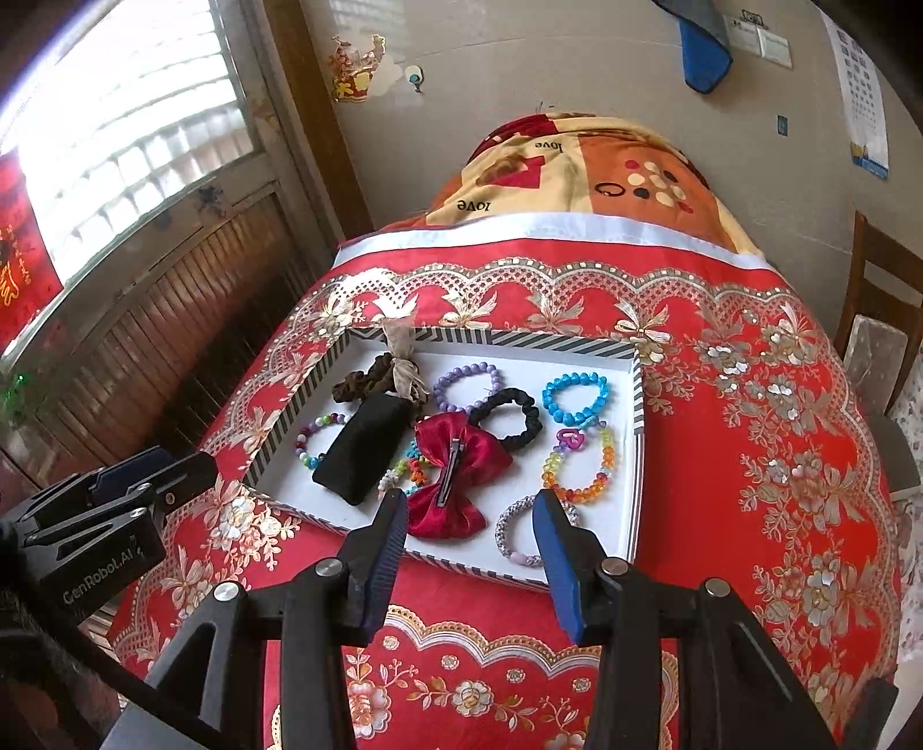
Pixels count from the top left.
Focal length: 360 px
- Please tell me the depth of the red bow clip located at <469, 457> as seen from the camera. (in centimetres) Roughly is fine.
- 28 cm
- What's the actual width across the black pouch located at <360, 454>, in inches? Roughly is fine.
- 2 in
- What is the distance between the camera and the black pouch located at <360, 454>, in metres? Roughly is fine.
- 0.29 m
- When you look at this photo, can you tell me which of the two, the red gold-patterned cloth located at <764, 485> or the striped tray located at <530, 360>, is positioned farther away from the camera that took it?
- the striped tray
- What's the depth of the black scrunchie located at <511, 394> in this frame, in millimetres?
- 314 mm
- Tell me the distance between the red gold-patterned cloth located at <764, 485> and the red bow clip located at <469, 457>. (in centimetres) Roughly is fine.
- 26 cm
